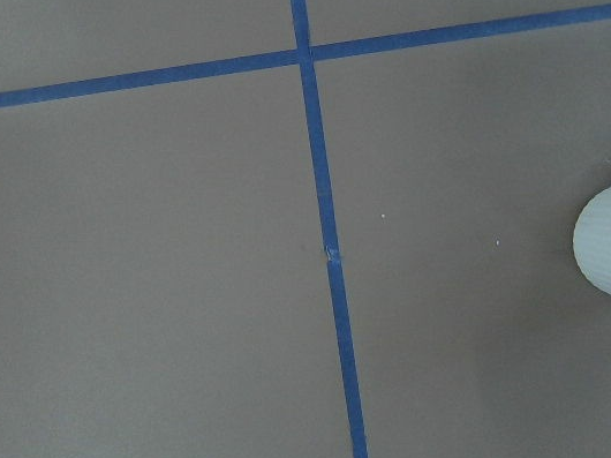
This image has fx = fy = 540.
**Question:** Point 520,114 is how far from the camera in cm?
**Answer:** 35.8 centimetres.

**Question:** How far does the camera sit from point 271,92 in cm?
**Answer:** 35.7 centimetres.

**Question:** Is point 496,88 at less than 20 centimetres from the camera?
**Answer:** Nope.

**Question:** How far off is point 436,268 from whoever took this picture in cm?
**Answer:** 36.7 centimetres.

